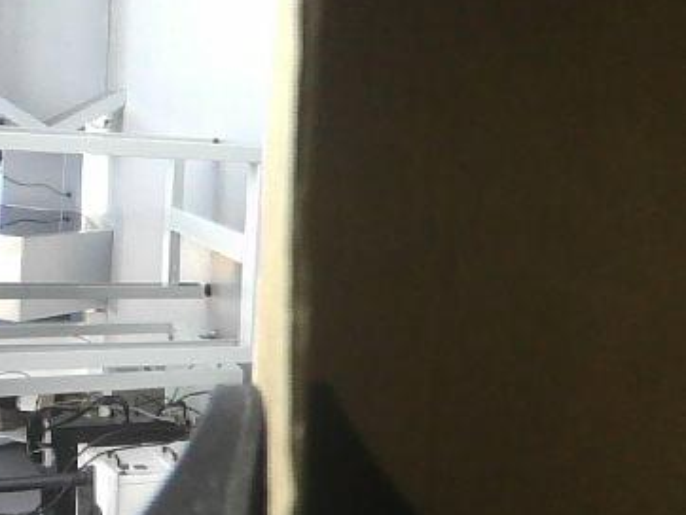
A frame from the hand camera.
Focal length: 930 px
camera depth of pixel (57, 383): 2.69 meters.
distance camera to pixel (127, 421): 2.95 meters.
pixel (211, 266) camera distance: 3.52 meters.
farther from camera (pixel (54, 506) vs pixel (194, 12)): Pixel (194, 12).
foreground pick, pixel (251, 23) vs pixel (108, 479): Pixel (108, 479).
